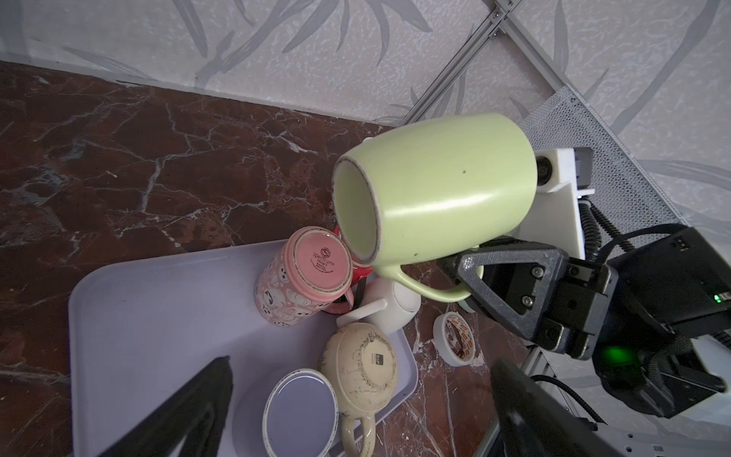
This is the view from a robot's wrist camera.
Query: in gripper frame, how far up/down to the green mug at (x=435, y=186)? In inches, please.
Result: up: 1.9 inches
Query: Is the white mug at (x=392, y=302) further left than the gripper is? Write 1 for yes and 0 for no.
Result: 0
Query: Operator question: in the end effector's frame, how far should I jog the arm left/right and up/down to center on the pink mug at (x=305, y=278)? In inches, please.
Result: left: 2.3 inches, then down: 3.0 inches
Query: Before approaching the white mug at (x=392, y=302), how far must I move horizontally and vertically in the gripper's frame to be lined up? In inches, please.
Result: right: 1.6 inches, then down: 5.9 inches
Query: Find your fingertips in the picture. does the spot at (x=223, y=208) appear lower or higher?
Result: higher
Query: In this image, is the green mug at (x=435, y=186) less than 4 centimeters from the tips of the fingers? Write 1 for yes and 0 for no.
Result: 0
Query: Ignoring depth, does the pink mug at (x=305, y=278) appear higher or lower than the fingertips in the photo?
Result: higher
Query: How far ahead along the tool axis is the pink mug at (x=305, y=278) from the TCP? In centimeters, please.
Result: 15.6 centimeters
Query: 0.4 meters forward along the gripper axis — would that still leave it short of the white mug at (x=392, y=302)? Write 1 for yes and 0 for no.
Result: 0
